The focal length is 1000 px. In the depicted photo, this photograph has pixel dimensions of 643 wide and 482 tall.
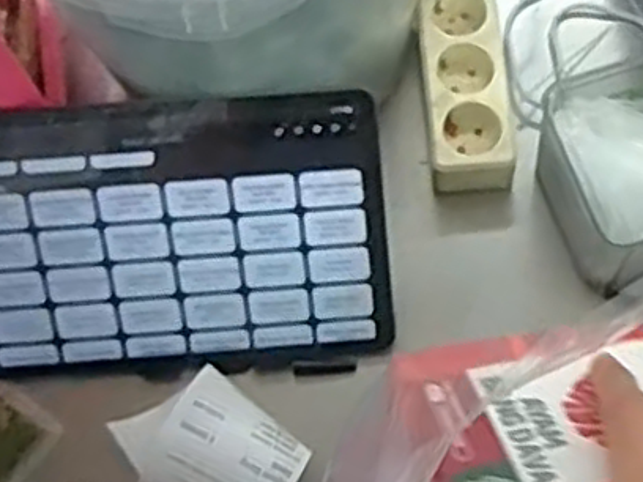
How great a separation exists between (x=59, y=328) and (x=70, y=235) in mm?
60

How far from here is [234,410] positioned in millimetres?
568

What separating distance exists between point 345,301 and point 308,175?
0.082m

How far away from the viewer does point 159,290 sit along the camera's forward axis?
1.996 feet

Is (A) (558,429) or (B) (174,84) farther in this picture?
(B) (174,84)

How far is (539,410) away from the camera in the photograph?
0.360 metres

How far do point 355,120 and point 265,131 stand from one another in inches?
2.00

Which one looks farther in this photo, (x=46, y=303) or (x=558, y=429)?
(x=46, y=303)

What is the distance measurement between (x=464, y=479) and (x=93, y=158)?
1.071 feet

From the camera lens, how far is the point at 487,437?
347mm

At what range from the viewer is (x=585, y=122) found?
607 millimetres

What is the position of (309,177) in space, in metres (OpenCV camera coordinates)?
(-0.005, -0.036, 0.581)

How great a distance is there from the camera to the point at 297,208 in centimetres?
58.7

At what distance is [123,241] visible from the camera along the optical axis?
23.58 inches

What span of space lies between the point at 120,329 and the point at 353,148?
0.592 feet

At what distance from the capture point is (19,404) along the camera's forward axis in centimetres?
63.0

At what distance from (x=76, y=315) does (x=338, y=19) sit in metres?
0.234

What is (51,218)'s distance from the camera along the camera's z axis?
1.950 feet

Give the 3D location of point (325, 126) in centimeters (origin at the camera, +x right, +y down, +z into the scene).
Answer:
(0.4, -6.4, 57.0)

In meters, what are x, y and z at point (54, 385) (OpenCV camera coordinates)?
(-0.162, 0.089, 0.639)
